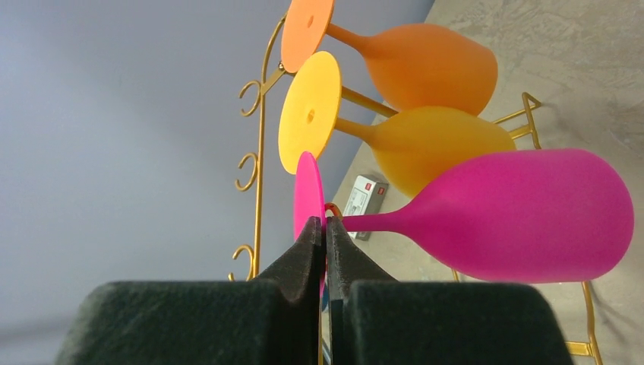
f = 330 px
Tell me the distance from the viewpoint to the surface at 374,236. 60.6 cm
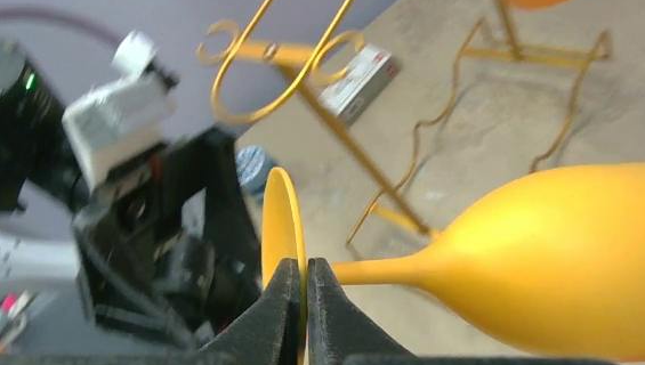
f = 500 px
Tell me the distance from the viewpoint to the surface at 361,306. 57.4 cm
